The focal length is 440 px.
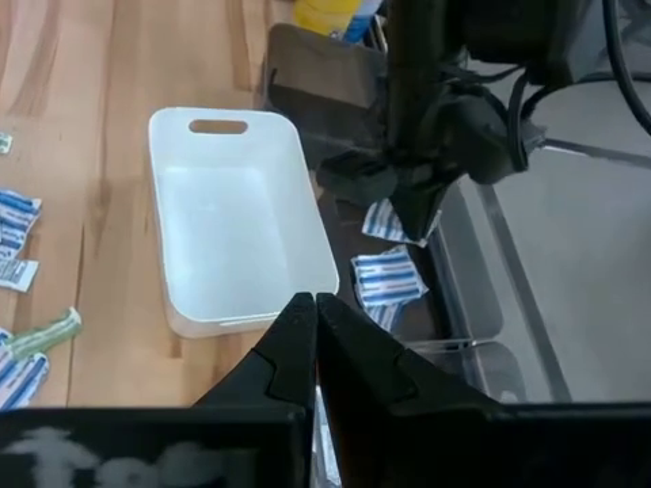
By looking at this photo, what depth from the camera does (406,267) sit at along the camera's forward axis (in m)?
0.47

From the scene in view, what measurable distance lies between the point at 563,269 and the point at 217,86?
6.184 ft

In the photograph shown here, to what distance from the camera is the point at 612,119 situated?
2.77 metres

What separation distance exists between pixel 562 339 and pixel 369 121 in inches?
61.74

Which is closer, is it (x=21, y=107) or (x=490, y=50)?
(x=490, y=50)

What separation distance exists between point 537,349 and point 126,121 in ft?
5.58

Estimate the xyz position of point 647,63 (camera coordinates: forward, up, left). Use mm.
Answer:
(3272, 1266, -2240)

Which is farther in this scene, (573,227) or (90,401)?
(573,227)

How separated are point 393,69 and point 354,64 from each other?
9.69 inches

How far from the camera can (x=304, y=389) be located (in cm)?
6.1

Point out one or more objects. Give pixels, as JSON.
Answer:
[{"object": "blue-striped packet", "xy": [389, 221]}]

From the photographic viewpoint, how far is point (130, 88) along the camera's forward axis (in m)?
0.46

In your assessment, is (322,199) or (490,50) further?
(322,199)

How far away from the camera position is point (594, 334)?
6.150 feet

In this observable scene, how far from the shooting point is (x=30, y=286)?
1.111 feet

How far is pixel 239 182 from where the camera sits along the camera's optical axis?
0.47 metres

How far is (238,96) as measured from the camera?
20.48 inches

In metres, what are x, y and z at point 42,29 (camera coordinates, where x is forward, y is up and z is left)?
(0.451, 0.237, 0.311)
